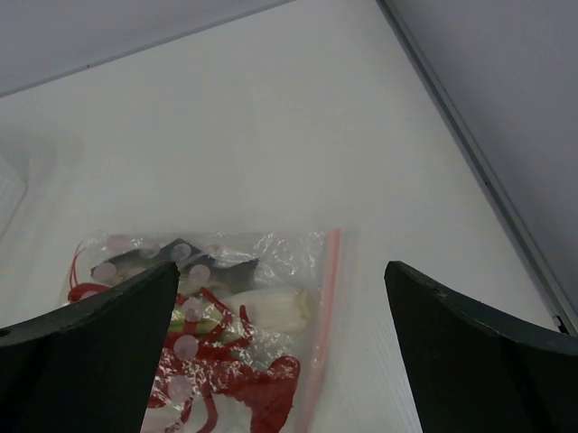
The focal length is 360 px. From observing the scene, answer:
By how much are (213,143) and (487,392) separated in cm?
51.1

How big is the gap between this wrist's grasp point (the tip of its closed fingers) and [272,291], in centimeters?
27.2

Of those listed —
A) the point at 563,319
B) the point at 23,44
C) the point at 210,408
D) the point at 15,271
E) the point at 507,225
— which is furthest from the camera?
the point at 23,44

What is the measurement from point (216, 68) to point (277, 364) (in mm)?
485

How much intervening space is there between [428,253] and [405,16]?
0.412m

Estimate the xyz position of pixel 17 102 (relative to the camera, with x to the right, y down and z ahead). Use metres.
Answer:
(-0.497, -0.215, 0.641)

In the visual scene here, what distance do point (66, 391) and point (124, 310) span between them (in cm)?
2.7

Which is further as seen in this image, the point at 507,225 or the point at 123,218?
the point at 123,218

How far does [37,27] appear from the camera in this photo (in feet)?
1.926

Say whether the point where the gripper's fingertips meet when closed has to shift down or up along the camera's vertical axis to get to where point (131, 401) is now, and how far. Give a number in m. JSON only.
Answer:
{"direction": "down", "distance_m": 0.035}

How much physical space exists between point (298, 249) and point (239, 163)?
0.521ft

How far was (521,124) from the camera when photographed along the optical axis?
0.409 m

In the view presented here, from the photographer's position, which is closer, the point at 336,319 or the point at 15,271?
the point at 336,319

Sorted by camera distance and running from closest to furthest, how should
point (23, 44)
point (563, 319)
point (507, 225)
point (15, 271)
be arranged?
point (563, 319)
point (507, 225)
point (15, 271)
point (23, 44)

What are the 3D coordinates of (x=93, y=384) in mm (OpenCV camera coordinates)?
(-47, 40, 84)

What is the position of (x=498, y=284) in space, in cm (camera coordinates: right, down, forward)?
(24.3, 7.5, 40.5)

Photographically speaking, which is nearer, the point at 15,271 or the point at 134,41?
the point at 15,271

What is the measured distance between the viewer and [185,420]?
0.357 metres

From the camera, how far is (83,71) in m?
0.645

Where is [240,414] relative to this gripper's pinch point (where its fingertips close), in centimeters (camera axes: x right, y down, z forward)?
(-4.5, 17.5, 20.3)

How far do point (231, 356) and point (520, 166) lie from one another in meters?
0.408

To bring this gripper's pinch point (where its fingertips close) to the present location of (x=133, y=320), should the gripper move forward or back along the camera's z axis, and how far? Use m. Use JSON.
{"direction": "back", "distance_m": 0.044}

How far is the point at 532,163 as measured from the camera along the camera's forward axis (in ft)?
1.350

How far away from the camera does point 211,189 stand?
19.94 inches

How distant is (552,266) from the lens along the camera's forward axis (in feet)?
1.324

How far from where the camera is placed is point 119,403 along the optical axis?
0.098 meters

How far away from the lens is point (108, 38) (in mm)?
635
